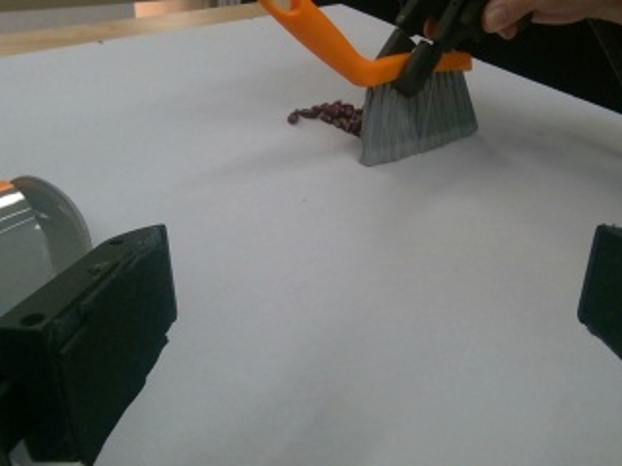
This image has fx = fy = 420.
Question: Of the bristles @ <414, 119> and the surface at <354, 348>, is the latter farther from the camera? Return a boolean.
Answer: false

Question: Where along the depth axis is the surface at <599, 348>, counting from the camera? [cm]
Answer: approx. 21.7 centimeters

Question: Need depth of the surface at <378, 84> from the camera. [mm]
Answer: approx. 314 millimeters

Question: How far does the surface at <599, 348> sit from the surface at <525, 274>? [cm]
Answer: approx. 5.6 centimeters

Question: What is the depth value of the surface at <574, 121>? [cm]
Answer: approx. 46.3 centimeters

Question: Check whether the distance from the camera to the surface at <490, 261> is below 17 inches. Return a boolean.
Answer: true

